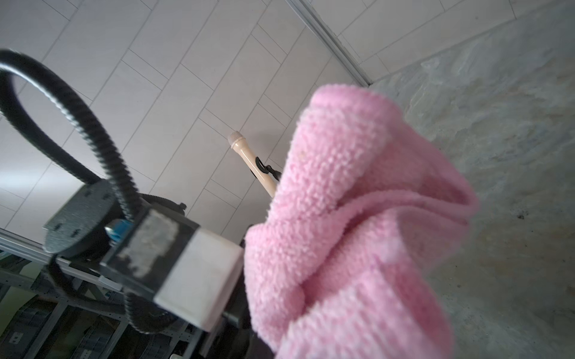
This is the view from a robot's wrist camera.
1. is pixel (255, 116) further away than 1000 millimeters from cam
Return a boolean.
False
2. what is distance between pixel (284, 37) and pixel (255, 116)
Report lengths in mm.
271
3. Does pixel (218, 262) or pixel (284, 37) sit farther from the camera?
pixel (284, 37)
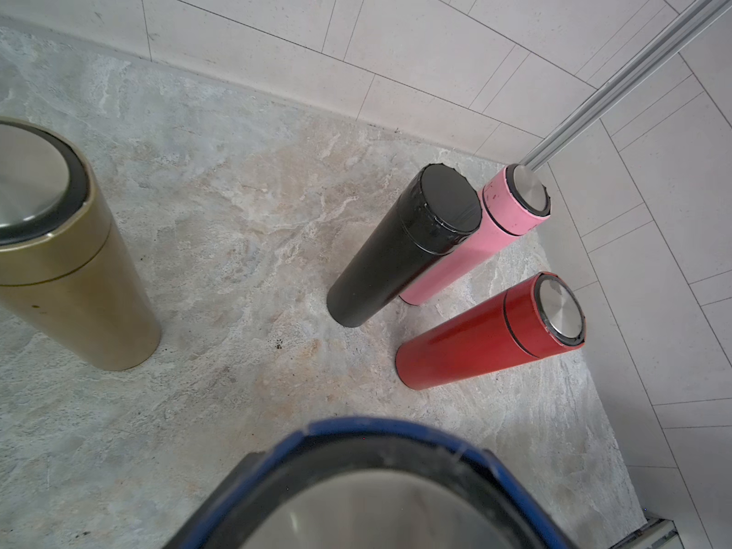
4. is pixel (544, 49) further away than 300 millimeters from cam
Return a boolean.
True
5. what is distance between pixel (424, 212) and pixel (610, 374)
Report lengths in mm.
620
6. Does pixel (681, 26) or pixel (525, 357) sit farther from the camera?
pixel (681, 26)
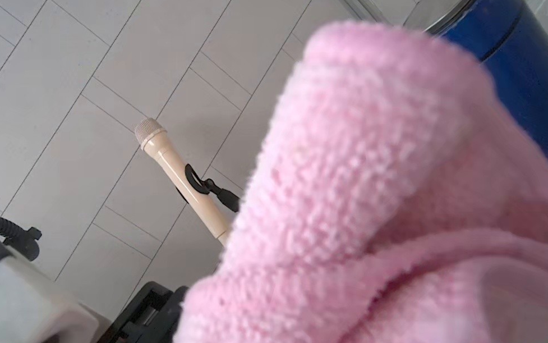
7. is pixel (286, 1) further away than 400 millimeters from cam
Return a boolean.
True
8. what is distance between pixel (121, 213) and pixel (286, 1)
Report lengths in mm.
526
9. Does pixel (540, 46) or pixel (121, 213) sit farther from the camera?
pixel (121, 213)
